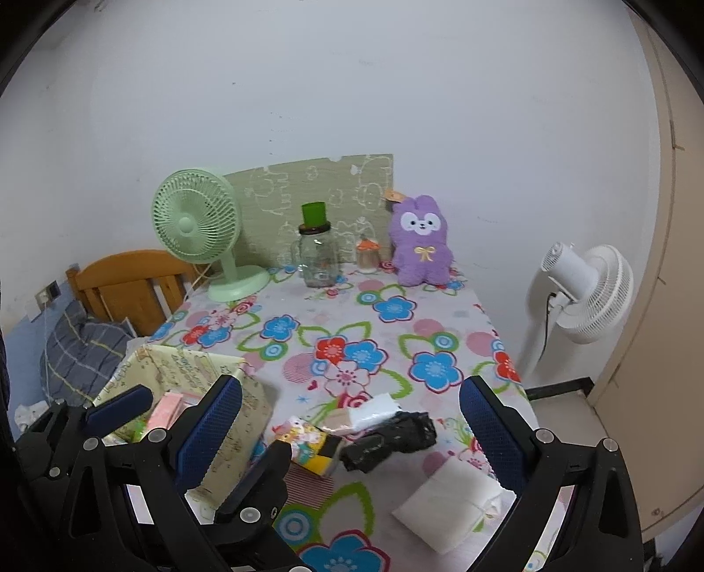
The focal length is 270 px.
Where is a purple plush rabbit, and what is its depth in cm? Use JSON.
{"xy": [420, 241], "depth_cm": 57.0}
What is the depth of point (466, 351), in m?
0.397
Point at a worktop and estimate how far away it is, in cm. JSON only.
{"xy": [396, 341], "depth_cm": 44.0}
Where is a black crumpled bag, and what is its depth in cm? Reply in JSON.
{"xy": [392, 440], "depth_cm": 25.0}
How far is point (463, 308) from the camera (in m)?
0.500
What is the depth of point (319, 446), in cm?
26.2
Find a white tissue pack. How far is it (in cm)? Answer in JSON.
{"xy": [374, 409], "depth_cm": 30.5}
